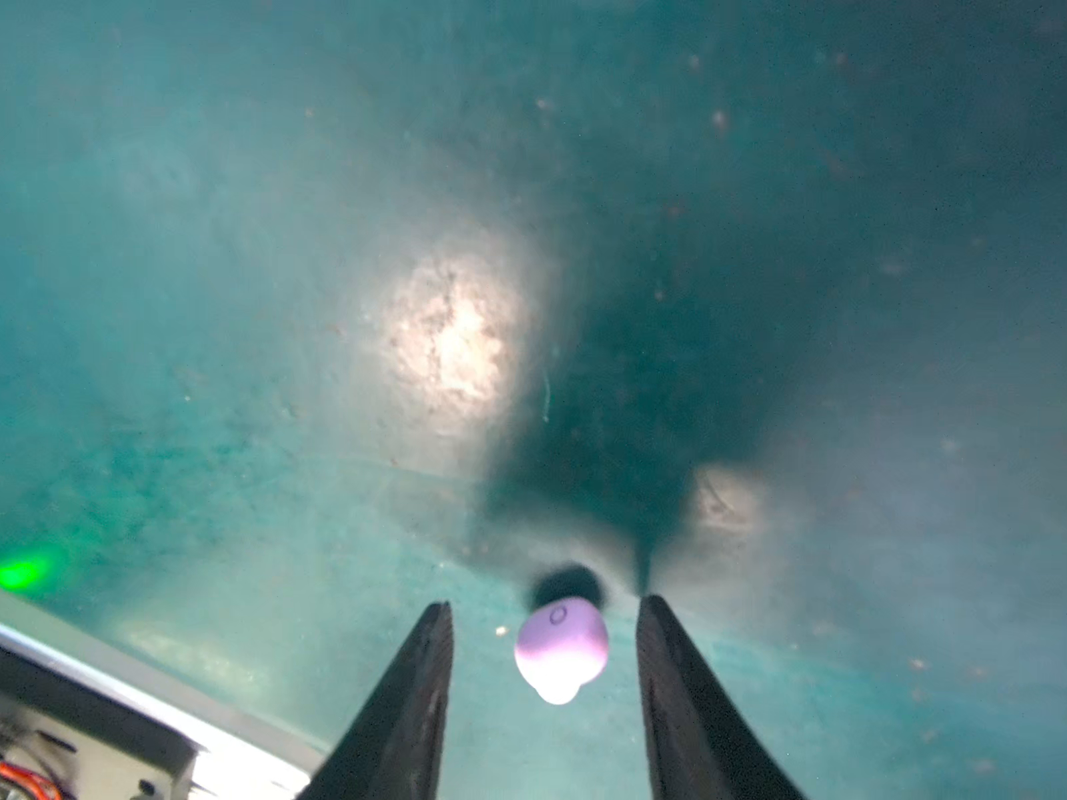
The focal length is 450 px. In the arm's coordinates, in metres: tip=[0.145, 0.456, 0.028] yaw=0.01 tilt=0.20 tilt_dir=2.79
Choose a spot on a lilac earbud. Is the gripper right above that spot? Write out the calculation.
Lilac earbud: at (560, 652)
Spot straight below the gripper: (536, 575)
Gap right in the picture: about 0.007 m
Gap up in the picture: about -0.006 m
Picture right, in the arm's axes = (cos(yaw), sin(yaw)) = (cos(0.01), sin(0.01)) = (1.000, 0.010)
Picture up, in the arm's axes = (-sin(yaw), cos(yaw)) = (-0.010, 1.000)
Move = gap right * picture right + gap up * picture up = 0.007 * (1.000, 0.010) + (-0.006) * (-0.010, 1.000) = (0.007, -0.006) m
Goal = tip + move = (0.145, 0.456) + (0.007, -0.006) = (0.152, 0.450) m
Distance to move = sqrt(0.007^2 + (-0.006)^2) = 0.009 m
Lined up (within 0.02 m)? 0.009 < 0.02, so yes
